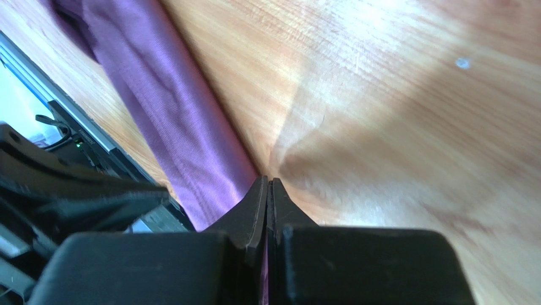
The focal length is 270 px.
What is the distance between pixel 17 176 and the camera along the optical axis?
145 mm

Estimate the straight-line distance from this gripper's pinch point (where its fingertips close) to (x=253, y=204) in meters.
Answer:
0.047

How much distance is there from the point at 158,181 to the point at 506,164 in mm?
296

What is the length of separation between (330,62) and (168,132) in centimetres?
12.4

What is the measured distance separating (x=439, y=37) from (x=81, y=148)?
1.416 ft

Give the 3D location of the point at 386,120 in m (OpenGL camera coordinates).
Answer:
(0.044, 0.011, -0.100)

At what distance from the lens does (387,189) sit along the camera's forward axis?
11.6 centimetres

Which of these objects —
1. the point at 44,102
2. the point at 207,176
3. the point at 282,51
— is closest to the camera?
the point at 282,51

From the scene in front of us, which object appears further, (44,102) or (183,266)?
(44,102)

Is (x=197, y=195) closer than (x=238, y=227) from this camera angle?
No

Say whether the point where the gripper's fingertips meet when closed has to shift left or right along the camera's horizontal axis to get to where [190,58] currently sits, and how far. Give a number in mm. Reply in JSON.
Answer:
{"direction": "left", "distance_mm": 43}

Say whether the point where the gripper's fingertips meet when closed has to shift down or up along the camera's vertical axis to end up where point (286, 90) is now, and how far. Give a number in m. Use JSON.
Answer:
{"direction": "up", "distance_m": 0.045}

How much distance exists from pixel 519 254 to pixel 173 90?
0.574 feet

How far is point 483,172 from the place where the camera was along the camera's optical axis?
8.8 centimetres

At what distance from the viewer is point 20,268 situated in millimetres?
158

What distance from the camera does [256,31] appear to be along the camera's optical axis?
11.7 centimetres

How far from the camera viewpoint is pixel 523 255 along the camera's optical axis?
9.4 cm

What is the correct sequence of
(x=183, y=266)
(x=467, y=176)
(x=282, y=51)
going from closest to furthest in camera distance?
(x=183, y=266), (x=467, y=176), (x=282, y=51)

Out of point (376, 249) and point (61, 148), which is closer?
point (376, 249)

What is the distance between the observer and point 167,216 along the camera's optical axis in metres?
0.344

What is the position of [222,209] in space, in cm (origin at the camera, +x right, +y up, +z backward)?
(-3.0, -3.9, -18.5)

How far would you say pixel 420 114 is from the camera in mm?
92

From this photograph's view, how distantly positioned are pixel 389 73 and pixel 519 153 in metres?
0.044

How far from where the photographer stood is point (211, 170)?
0.562 feet

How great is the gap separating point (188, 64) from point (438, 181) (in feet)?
0.434

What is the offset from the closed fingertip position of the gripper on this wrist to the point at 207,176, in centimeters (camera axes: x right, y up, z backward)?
(-3.8, 0.1, -2.8)

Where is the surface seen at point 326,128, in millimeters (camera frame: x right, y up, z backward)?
(26, 10, -120)
